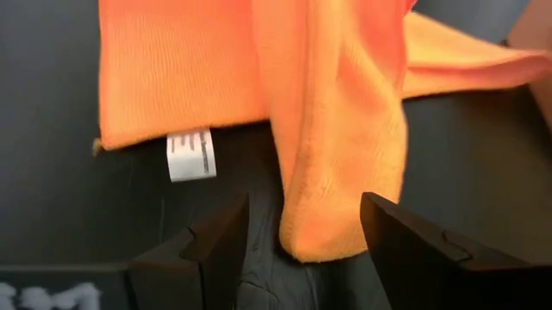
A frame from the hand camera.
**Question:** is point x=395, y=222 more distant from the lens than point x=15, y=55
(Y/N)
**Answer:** N.

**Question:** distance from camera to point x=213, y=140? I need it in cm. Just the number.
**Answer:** 13.9

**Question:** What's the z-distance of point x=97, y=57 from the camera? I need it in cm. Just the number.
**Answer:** 15.9

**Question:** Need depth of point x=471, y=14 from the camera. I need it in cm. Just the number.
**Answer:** 26.2

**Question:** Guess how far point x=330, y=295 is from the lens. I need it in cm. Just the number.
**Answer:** 10.7

